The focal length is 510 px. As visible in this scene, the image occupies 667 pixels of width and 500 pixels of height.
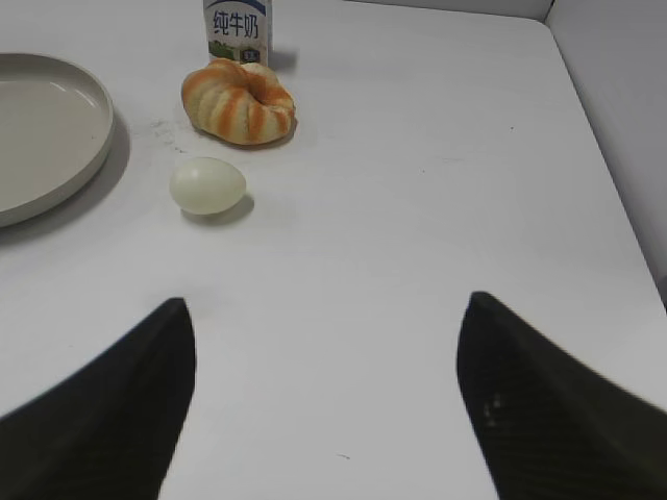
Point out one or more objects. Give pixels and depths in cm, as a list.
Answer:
- small whitish egg [210,186]: 39.4 cm
- milk carton [238,28]: 50.4 cm

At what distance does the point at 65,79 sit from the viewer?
1.666 ft

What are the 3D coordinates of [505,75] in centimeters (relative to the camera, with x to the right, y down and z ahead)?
(20.0, -18.3, 60.4)

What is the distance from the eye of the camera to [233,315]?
37.9 centimetres

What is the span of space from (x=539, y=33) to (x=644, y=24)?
0.563 ft

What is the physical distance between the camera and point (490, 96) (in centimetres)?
57.6

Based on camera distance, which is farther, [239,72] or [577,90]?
[577,90]

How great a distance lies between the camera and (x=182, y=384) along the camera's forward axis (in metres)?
0.11

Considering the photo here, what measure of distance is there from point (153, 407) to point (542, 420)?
6.8 centimetres

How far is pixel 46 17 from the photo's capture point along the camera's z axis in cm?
64.7

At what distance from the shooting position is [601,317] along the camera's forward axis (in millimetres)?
391

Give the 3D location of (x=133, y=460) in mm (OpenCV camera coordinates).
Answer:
(-34, 38, 86)

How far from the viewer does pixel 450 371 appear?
35.6 cm

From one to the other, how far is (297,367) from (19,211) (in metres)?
0.23

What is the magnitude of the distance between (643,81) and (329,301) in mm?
381

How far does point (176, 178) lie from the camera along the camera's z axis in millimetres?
397

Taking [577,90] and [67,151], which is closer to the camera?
[67,151]
